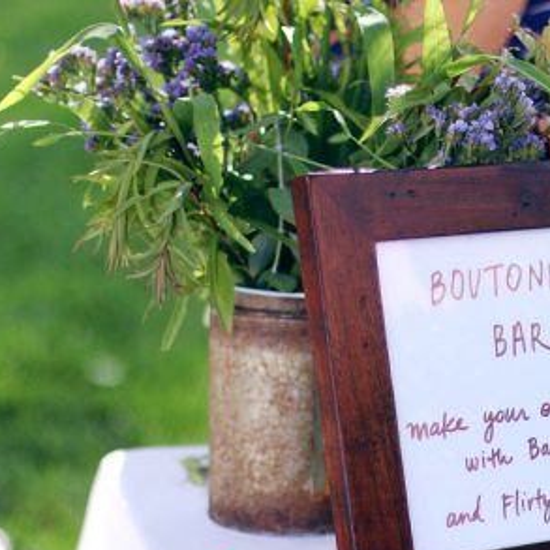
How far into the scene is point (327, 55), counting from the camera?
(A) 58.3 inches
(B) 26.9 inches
A
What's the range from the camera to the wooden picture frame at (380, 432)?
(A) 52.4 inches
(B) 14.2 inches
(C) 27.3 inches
A
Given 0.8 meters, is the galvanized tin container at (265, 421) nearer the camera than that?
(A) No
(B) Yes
A
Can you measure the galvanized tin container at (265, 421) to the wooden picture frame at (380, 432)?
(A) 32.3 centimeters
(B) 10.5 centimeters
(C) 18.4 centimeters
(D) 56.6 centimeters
C
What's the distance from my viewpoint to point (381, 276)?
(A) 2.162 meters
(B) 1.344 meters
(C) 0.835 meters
B
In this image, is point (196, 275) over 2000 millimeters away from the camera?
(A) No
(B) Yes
A
